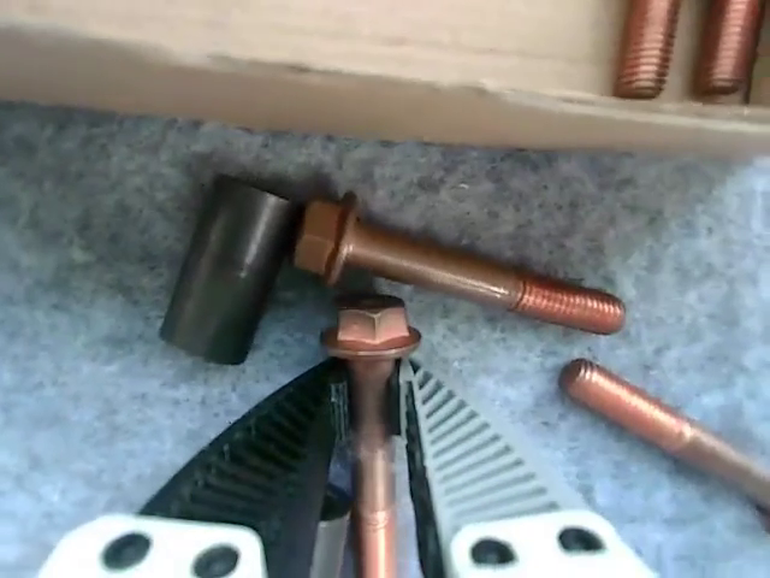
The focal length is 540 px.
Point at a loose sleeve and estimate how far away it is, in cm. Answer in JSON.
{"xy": [230, 271], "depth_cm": 10.0}
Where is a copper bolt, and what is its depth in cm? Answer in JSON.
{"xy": [372, 331], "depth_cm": 10.0}
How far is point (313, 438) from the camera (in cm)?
9.8
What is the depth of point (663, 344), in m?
0.12
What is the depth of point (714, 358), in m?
0.12
